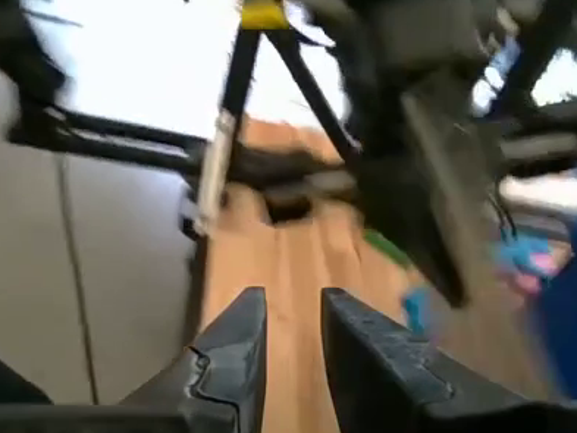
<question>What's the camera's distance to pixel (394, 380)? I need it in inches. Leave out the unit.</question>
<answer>2.6</answer>
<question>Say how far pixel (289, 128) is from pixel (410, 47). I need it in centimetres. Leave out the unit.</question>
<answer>56.7</answer>
